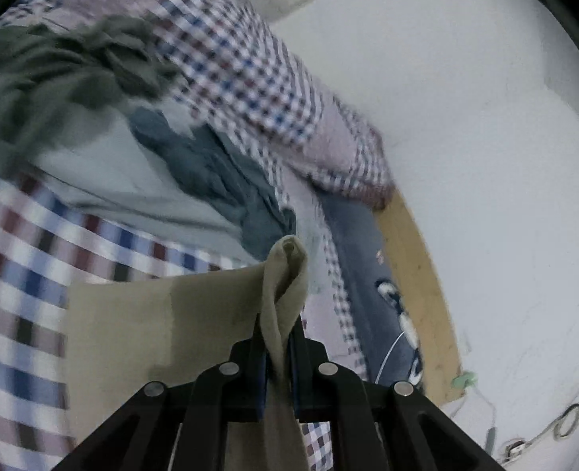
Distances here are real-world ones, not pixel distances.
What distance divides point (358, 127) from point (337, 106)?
13.8 cm

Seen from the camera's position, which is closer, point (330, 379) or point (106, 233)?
point (330, 379)

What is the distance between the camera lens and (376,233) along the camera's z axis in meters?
1.131

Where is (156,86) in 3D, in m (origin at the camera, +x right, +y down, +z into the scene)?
(-0.223, -0.266, 0.324)

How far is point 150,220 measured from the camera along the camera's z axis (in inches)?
10.85

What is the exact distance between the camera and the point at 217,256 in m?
0.369

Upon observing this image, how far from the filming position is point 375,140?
45.59 inches

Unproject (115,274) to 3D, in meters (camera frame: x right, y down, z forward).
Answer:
(-0.188, 0.039, 0.214)

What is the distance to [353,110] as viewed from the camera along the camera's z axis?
120.3 centimetres

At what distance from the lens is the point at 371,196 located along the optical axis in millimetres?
1130

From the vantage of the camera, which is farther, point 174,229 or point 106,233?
point 174,229

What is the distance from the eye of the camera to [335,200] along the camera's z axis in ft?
3.681

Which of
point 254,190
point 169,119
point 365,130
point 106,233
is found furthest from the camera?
point 365,130

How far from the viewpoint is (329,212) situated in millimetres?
1099

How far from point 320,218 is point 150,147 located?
0.801 metres

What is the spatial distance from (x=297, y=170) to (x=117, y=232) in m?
0.747

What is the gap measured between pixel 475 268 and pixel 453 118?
1.052 m

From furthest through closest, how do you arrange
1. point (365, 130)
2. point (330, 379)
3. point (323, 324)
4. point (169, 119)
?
1. point (365, 130)
2. point (323, 324)
3. point (169, 119)
4. point (330, 379)

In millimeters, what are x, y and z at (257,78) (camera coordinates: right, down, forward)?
(-81, -439, 577)

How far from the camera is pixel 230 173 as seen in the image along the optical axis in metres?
0.397

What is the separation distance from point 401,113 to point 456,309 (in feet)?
3.725

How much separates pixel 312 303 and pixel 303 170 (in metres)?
0.512
